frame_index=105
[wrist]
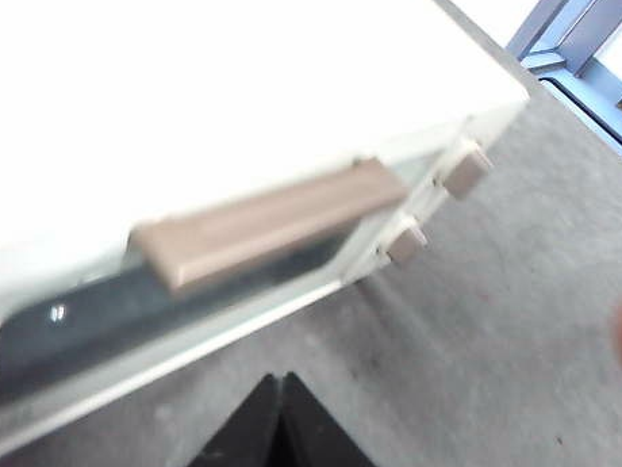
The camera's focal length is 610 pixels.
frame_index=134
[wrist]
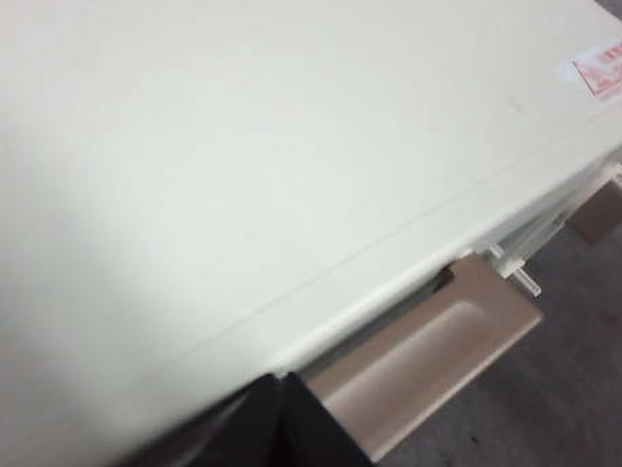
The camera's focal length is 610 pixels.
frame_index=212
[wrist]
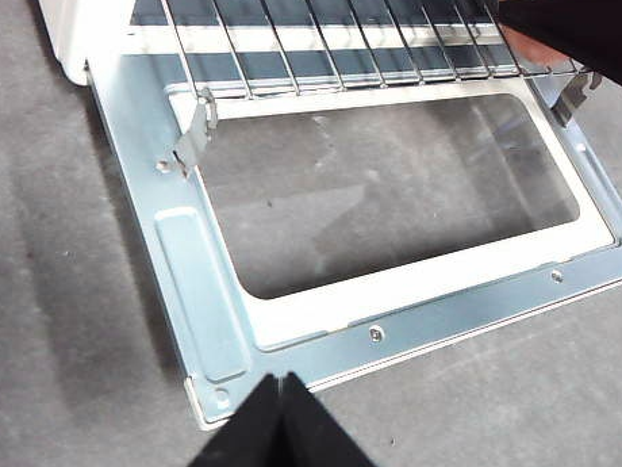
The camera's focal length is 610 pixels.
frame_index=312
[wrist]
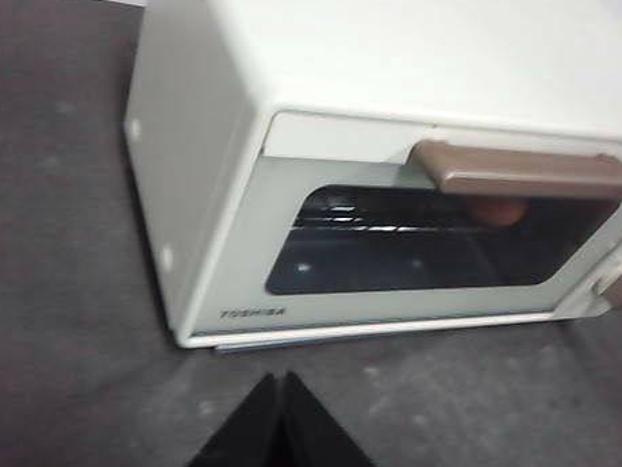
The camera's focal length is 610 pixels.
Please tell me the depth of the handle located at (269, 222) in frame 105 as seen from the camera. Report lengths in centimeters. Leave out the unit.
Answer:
23.7
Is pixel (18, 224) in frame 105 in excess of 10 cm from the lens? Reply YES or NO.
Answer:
YES
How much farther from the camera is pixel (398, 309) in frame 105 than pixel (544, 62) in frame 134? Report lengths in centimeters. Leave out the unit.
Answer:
31.2
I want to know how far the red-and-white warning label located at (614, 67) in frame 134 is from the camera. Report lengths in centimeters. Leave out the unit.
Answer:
21.7
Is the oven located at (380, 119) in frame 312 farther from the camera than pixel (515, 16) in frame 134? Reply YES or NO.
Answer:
YES
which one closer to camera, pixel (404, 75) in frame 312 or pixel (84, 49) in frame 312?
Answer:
pixel (404, 75) in frame 312
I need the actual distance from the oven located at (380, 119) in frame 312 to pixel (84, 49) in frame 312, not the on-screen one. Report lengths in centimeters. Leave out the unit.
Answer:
42.4
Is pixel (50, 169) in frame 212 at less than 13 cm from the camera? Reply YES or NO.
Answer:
NO
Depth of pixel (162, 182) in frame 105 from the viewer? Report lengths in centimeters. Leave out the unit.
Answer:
20.9
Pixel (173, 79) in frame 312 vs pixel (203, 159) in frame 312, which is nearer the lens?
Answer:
pixel (203, 159) in frame 312
